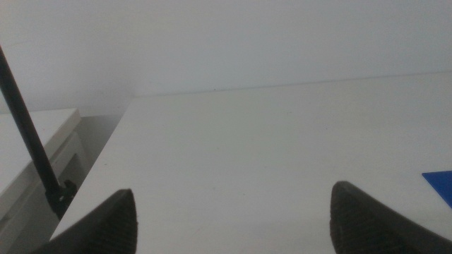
From the wrist camera, does the thin black rod at (28,134) show up left or right of the gripper?
(A) right
(B) left
(B)
Along the approach axis only, how far from the fingertips to the thin black rod at (28,134)?
(A) 506 millimetres
(B) 296 millimetres
(C) 174 millimetres
(B)
